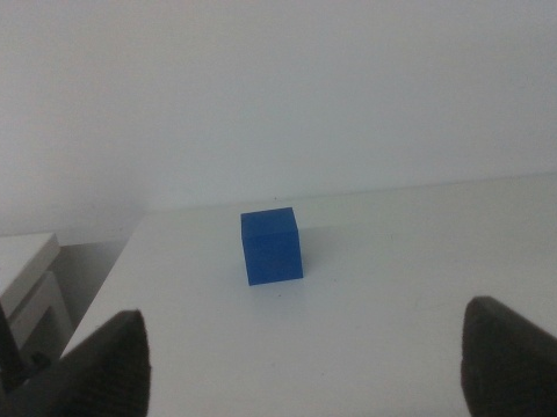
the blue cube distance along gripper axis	34.4 cm.
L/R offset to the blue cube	Left: 2.3 cm.
